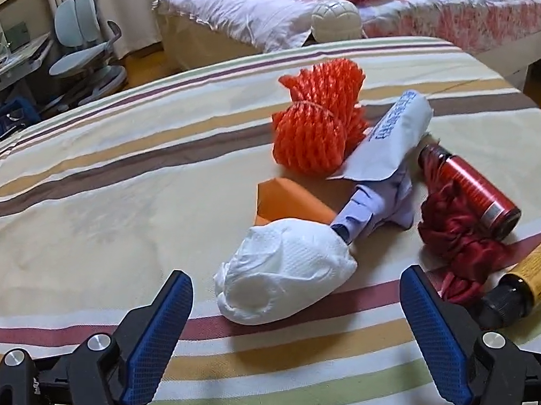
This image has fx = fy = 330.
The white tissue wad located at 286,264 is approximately 3.6 centimeters in width.
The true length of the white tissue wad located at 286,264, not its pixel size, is 5.5 centimeters.
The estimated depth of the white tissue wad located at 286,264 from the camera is 11.4 centimeters.
